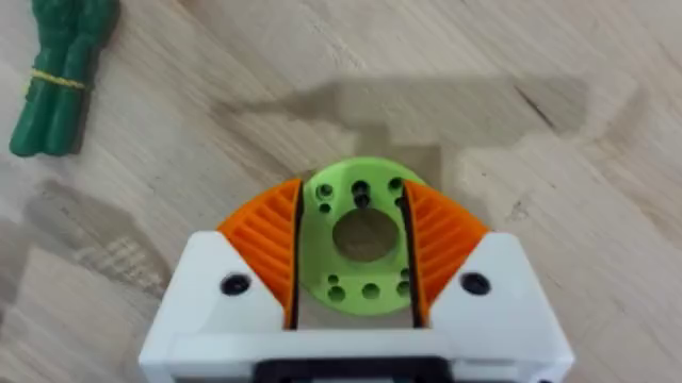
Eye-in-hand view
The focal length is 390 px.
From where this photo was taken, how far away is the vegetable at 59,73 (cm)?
20.0 centimetres

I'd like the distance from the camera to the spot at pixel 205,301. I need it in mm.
132 millimetres

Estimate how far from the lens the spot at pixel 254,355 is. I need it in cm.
11.1 centimetres

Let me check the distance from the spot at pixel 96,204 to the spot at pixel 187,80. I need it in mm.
93 millimetres

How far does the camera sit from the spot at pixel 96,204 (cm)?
23.2 centimetres

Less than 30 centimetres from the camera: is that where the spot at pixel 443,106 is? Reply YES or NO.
YES

